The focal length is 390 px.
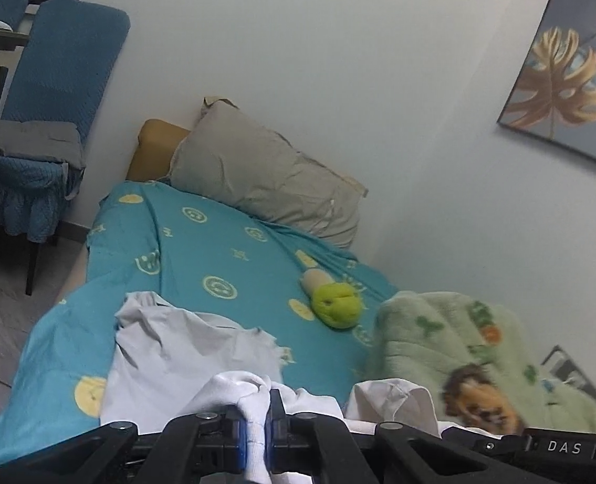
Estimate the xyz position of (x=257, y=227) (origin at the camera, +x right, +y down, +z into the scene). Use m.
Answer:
(-0.131, -0.047, 1.261)

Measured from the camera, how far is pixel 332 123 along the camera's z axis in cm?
150.1

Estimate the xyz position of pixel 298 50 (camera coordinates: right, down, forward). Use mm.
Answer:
(19, -728, 1357)

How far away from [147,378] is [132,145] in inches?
44.17

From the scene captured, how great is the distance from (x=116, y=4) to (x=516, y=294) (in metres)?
1.670

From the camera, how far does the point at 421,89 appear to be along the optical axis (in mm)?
1527

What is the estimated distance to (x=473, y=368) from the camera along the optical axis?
538 mm

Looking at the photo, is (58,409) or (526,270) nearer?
(58,409)

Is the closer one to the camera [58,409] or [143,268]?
[58,409]

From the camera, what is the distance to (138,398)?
1.390 ft

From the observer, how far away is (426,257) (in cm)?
151.1

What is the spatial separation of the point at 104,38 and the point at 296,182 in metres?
0.872

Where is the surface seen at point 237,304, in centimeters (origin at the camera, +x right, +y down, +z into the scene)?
(-12.2, 12.6, 77.4)

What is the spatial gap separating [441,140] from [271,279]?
112.0 cm

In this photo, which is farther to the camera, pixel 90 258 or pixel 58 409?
pixel 90 258

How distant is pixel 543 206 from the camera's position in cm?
109.8

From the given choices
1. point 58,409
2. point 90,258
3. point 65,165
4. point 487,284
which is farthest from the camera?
point 487,284

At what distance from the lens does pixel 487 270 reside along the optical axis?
123.1cm

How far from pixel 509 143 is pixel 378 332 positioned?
40.08 inches

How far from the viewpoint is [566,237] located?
99.4 cm

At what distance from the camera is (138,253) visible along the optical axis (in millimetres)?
754

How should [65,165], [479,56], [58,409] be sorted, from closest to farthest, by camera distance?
1. [58,409]
2. [65,165]
3. [479,56]

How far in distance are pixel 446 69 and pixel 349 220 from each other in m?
0.834
